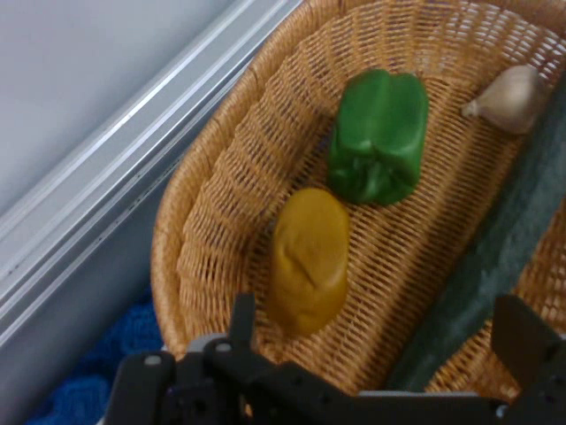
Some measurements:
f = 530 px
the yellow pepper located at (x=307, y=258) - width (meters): 0.046
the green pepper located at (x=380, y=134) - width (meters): 0.058
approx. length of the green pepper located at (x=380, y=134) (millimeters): 90
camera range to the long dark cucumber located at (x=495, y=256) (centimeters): 31.3
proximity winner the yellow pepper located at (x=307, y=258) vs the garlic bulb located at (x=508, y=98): yellow pepper
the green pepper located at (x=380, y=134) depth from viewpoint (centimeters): 34.1
